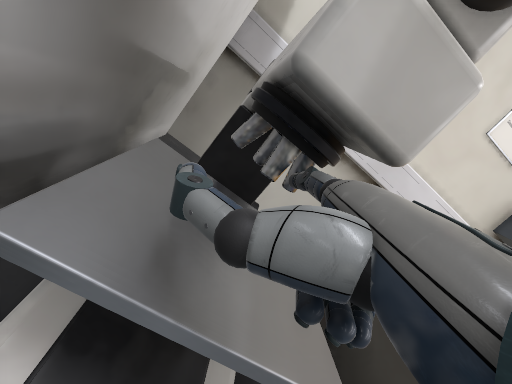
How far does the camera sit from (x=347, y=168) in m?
1.103

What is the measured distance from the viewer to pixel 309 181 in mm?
157

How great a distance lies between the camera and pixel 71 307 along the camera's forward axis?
0.187 m

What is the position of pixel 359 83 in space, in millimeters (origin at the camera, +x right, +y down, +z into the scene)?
(56, -59, 134)

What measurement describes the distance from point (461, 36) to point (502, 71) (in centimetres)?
129.2

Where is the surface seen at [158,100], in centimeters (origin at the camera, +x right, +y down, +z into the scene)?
(-20.9, -19.6, 53.1)

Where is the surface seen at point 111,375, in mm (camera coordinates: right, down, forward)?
(-102, 130, 175)

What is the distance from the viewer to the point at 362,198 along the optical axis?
0.309ft

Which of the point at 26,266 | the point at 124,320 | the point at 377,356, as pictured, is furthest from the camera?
the point at 377,356

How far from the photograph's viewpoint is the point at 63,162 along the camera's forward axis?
0.331m

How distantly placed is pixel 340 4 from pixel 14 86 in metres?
0.227

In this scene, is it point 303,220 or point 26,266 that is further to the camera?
point 26,266

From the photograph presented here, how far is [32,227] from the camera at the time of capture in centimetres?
10.8

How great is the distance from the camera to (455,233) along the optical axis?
0.064 meters

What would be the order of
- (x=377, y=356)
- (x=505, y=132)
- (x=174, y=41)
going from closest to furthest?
1. (x=377, y=356)
2. (x=174, y=41)
3. (x=505, y=132)

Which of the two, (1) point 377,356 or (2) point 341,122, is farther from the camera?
(1) point 377,356

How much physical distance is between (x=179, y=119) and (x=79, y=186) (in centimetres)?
90.6

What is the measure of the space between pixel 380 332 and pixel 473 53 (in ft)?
1.124

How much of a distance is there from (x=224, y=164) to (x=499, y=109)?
132.5 cm

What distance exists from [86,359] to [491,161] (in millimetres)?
1559

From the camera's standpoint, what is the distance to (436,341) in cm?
5.0

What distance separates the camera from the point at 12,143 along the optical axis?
220 millimetres

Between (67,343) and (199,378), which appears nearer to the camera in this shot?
(67,343)
